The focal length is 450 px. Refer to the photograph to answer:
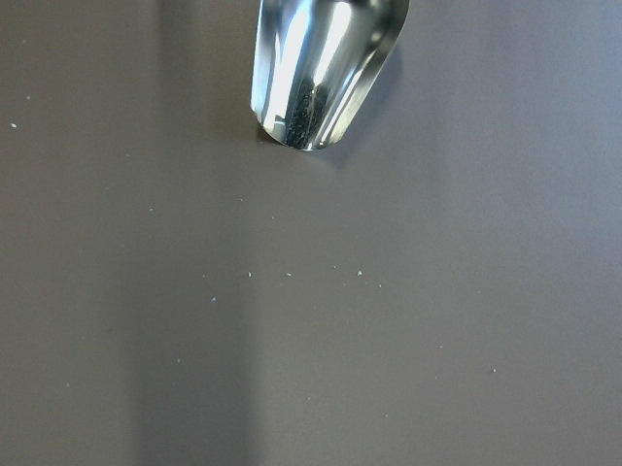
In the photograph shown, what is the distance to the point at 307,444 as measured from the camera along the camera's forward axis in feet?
1.069

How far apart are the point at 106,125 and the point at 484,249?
0.292 metres

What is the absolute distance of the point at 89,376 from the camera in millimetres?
326

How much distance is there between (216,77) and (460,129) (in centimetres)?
18.4

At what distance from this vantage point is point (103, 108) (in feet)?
1.085

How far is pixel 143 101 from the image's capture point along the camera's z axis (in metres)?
0.331

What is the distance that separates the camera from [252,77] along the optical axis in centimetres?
33.2

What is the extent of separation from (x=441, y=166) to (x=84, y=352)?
29.5 centimetres

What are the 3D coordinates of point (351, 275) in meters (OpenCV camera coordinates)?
(0.029, 0.032, 0.329)

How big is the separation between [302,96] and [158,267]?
0.528 feet

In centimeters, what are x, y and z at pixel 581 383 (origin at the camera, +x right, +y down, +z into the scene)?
(19.7, 11.2, 32.8)

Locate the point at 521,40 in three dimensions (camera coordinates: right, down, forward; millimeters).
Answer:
(155, -142, 333)

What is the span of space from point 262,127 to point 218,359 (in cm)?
17.3

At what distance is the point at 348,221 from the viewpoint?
0.330 metres

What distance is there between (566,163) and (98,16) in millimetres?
363

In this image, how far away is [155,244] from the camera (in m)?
0.329

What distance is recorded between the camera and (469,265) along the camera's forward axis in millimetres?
329

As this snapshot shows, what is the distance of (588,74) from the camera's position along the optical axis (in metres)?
0.333
